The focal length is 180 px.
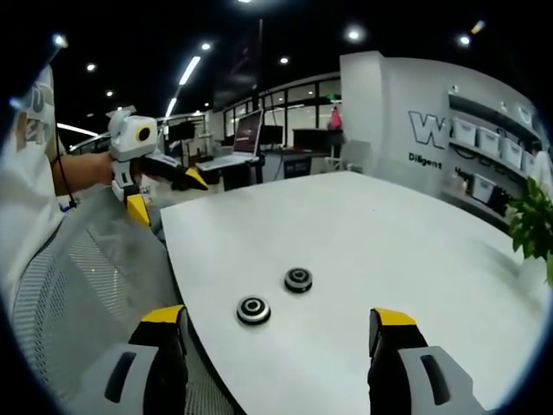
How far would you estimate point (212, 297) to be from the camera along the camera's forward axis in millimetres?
242

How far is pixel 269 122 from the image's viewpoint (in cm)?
398.3

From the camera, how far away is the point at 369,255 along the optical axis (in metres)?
0.33

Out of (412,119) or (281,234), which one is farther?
(412,119)

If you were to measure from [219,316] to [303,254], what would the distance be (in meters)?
0.19

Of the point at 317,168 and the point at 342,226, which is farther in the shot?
the point at 317,168

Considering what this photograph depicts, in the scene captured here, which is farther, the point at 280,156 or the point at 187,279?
the point at 280,156

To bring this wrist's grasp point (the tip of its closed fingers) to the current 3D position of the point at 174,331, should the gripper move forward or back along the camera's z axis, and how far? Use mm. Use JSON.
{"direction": "back", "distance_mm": 57}

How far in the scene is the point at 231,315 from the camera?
218 millimetres

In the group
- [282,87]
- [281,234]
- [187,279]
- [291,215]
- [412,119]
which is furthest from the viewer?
[282,87]

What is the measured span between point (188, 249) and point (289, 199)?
365 mm

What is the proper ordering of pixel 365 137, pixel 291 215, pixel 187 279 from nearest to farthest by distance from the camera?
pixel 187 279 → pixel 291 215 → pixel 365 137

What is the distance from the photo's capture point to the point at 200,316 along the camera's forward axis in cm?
20.9

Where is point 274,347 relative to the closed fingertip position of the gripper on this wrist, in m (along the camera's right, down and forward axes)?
(-0.009, 0.089, 0.052)

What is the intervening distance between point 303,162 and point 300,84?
2.14m

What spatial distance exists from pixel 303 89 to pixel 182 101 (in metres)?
2.77

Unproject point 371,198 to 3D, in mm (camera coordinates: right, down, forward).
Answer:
(356, -80, 641)

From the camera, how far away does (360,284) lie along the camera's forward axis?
0.27m

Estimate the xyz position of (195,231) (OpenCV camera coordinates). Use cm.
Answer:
(-20.3, 3.0, 41.5)

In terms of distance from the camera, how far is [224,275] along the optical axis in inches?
11.29

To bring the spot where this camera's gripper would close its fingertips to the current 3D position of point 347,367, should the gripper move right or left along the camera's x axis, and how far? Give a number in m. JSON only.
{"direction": "right", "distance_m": 0.074}

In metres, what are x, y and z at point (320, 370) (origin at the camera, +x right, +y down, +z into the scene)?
(0.046, 0.167, 0.147)

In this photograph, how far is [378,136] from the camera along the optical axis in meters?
1.79

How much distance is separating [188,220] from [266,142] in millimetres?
2218

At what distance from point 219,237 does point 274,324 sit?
0.24 metres

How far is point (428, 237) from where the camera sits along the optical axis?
0.38 m

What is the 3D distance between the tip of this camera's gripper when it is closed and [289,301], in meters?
0.13
